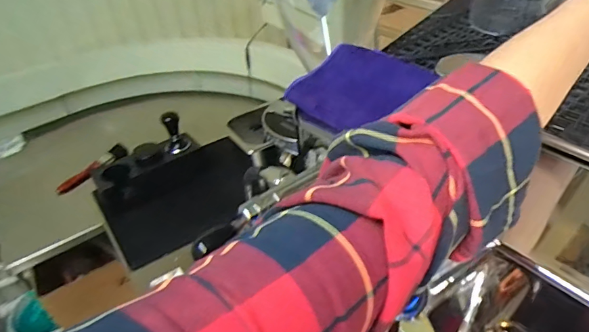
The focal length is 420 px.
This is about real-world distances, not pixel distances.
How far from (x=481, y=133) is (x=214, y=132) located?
1.365 m

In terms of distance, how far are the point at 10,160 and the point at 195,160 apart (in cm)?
81.4

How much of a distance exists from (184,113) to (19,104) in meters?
1.085

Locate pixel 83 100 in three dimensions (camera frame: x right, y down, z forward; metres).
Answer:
(-0.764, -0.237, 1.532)

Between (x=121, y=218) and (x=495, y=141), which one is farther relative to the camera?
(x=121, y=218)

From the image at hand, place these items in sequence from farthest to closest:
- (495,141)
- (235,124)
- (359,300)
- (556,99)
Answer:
(235,124)
(556,99)
(495,141)
(359,300)

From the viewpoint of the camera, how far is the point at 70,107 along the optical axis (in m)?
1.506

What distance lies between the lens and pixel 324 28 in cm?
71.6

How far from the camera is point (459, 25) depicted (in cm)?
51.0

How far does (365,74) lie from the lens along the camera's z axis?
452 mm

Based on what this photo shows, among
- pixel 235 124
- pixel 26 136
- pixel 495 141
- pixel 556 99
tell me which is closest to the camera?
pixel 495 141

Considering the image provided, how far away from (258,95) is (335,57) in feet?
3.123

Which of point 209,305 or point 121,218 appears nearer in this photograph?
point 209,305

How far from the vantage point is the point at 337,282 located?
0.178 meters

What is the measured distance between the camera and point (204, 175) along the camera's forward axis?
3.521 ft

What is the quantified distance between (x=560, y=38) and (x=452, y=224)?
159 millimetres

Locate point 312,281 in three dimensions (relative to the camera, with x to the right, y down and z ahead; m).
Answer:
(0.007, 0.047, 0.173)

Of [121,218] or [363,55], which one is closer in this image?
[363,55]

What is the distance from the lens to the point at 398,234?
7.25 inches

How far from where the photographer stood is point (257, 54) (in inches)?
51.48

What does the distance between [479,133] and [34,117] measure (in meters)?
1.586

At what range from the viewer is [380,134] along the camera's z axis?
0.719ft

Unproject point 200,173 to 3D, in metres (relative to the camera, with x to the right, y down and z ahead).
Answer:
(-0.235, 0.020, 1.063)
